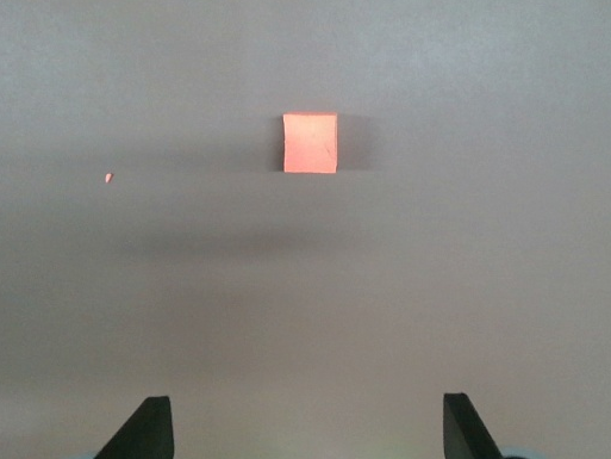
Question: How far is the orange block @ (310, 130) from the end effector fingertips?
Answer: 40.7 centimeters

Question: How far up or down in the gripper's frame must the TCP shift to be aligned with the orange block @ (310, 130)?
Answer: up: 13.4 centimeters

